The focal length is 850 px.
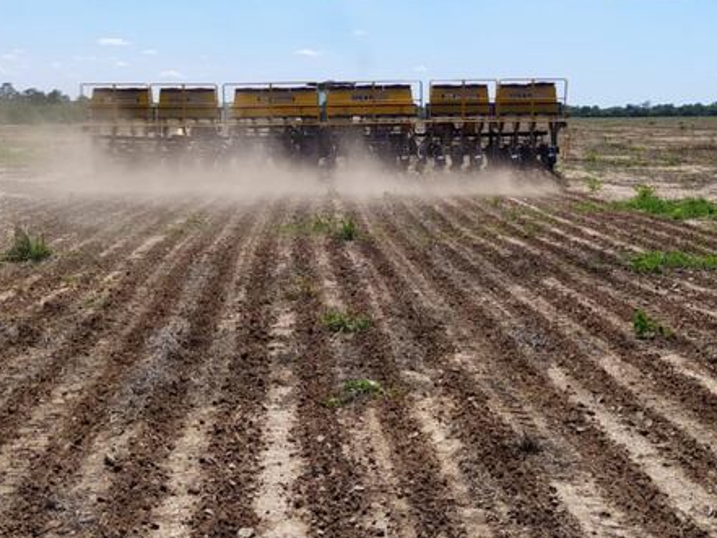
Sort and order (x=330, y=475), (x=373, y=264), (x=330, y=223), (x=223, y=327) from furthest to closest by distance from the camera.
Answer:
(x=330, y=223) > (x=373, y=264) > (x=223, y=327) > (x=330, y=475)

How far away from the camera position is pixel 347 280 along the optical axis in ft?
36.3

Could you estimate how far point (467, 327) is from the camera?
8.86 meters

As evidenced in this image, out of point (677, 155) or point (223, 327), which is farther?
point (677, 155)

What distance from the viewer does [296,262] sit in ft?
40.6

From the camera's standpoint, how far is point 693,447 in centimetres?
589

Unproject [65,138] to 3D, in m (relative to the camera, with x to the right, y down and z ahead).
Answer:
(-18.41, -8.16, 51.96)

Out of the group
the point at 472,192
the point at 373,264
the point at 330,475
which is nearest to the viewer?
the point at 330,475

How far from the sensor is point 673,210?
18.9 metres

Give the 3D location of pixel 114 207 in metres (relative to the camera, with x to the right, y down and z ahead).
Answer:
(-5.71, -1.44, 19.52)

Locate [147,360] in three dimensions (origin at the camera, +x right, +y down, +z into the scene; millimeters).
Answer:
(-1884, 810, 7527)

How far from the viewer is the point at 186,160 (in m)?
26.3

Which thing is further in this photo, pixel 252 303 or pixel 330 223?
pixel 330 223

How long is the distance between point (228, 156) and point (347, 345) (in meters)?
19.1

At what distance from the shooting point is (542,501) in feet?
16.5

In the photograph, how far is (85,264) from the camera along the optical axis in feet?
39.3

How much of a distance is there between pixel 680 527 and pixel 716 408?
6.90 ft

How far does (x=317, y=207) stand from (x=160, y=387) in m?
12.9

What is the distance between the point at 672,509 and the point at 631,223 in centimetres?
1273

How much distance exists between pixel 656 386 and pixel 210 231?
386 inches

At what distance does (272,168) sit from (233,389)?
19.8 metres

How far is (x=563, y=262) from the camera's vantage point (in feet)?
41.1

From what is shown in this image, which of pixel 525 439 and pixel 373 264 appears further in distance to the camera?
pixel 373 264
